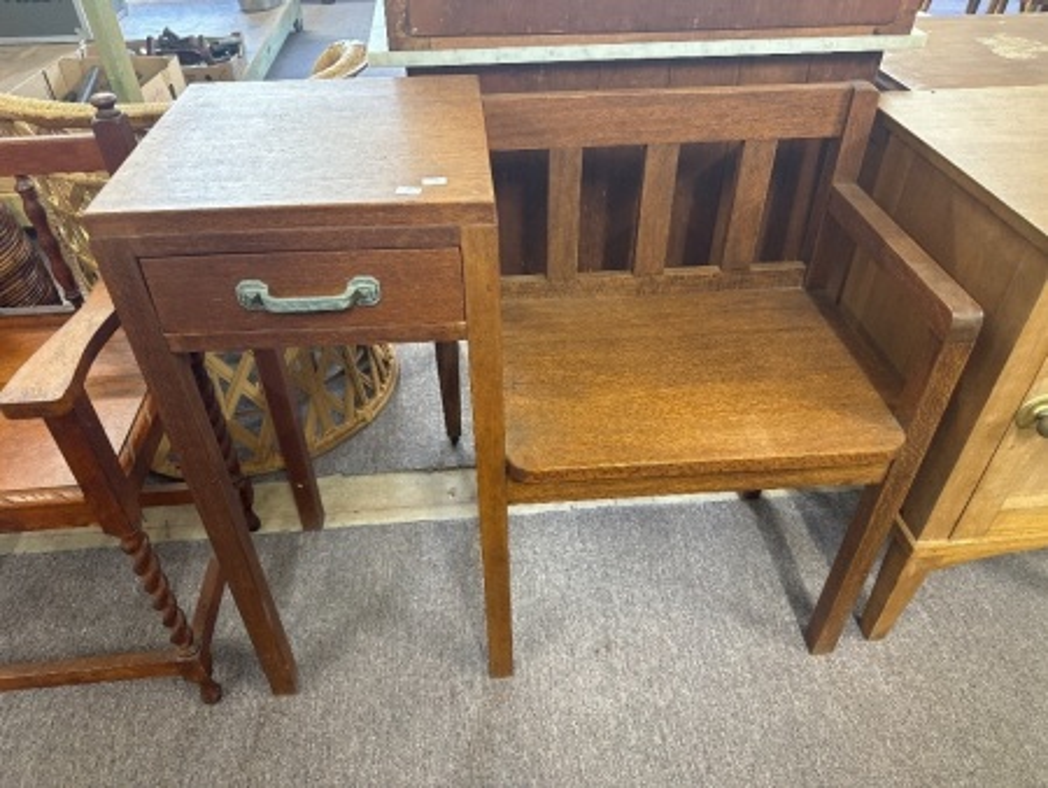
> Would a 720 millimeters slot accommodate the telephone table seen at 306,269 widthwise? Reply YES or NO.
YES
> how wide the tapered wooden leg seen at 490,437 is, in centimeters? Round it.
3
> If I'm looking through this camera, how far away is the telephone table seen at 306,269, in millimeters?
1073
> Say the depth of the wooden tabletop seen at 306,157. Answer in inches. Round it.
44
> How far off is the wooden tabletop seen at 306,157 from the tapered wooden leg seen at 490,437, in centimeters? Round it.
39
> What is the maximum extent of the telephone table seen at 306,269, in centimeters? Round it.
65
